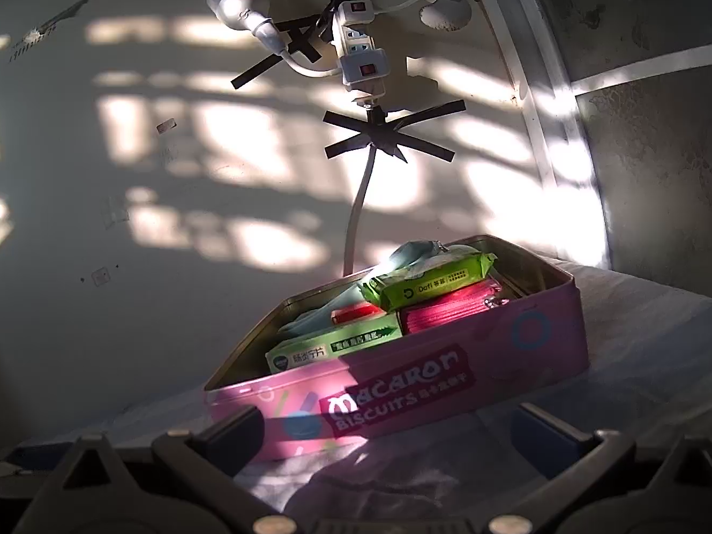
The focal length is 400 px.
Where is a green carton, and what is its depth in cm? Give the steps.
Position in the image: (366, 332)
Edge pixels: (267, 361), (399, 324)
Size in the image = √((399 − 267)² + (361 − 324)²) = 137 px
True size ≈ 12.2 cm
Depth = focal length × true size ÷ size in the image = 400 × 12.2 ÷ 137 = 35.6 cm
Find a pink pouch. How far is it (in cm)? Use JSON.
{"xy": [473, 299], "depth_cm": 35.3}
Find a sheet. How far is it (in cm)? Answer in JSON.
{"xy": [678, 362], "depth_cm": 23.6}
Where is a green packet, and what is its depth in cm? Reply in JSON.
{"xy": [446, 272], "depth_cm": 36.5}
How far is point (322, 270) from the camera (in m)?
0.59
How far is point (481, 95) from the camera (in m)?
0.57
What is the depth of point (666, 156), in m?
0.40
